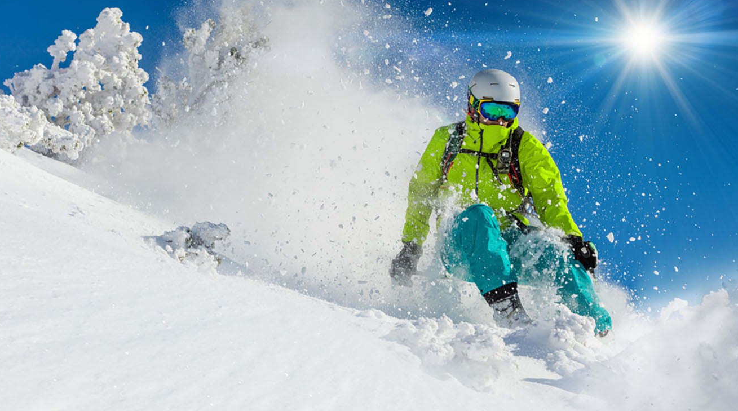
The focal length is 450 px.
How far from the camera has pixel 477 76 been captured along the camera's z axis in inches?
168

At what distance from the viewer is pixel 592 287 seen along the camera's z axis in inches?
126

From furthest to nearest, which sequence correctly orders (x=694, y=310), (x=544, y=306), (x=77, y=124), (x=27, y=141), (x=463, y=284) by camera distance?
(x=77, y=124) > (x=27, y=141) > (x=463, y=284) > (x=544, y=306) > (x=694, y=310)

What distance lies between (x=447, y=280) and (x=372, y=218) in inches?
117

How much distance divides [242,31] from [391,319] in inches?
913

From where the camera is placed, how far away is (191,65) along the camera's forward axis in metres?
23.3

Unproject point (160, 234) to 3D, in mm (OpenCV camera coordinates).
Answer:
(-2066, 290, 4405)

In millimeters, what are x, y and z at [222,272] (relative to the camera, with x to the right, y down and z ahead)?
(-1138, 517, 3467)

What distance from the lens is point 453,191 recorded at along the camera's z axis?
13.9 feet

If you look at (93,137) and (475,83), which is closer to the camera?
(475,83)

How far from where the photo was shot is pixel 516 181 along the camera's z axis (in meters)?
4.11

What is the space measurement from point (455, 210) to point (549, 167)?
0.92 m

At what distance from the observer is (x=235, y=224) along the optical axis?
30.9ft

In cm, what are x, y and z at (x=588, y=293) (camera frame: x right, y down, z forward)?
(151, 61, 313)

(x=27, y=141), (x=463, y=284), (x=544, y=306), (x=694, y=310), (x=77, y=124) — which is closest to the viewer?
(x=694, y=310)

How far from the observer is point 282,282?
392 cm

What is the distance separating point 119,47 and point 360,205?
20124 mm

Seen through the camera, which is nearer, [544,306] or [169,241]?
[544,306]

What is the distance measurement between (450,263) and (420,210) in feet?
2.34

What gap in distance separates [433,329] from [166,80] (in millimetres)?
25895

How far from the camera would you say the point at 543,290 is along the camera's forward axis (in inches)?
135

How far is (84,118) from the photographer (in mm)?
20353

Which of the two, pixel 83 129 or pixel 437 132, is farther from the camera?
pixel 83 129
